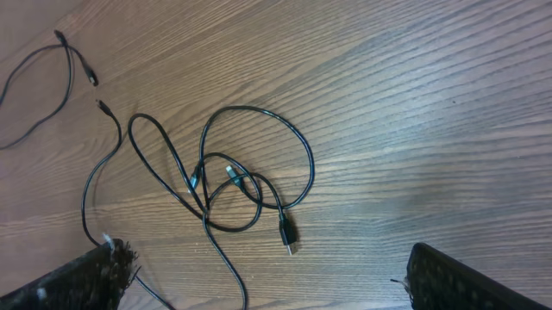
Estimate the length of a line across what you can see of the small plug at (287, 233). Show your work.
True span ≈ 5.2 cm
Edge pixels: (282, 213), (293, 253)
Span in the image = sqrt((293 - 282)^2 + (253 - 213)^2) = 41 px
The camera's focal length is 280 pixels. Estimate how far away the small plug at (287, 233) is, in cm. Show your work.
Depth = focal length * true span / span in the image = 280 * 5.2 / 41 = 35.5 cm
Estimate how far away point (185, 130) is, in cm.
41.6
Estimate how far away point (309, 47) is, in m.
0.332
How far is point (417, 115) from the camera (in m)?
0.285
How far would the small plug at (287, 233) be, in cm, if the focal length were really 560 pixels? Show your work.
Depth = focal length * true span / span in the image = 560 * 5.2 / 41 = 71.0 cm
